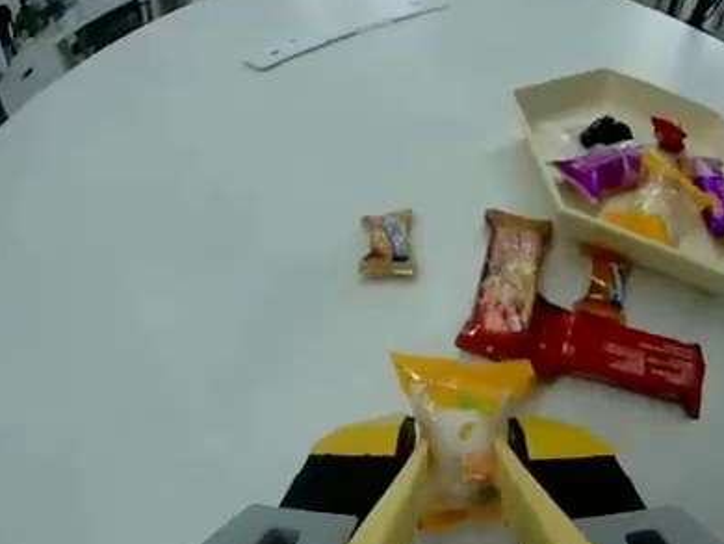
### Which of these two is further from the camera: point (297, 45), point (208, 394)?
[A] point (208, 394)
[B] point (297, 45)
[B]

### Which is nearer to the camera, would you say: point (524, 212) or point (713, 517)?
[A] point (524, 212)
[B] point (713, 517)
[B]

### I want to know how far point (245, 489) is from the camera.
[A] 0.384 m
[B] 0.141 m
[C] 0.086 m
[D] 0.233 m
[B]

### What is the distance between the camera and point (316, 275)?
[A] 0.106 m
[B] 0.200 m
[B]

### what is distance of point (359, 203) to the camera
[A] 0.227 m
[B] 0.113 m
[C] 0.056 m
[A]

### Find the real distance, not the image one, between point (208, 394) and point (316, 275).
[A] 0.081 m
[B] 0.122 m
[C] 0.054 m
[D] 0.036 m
[A]

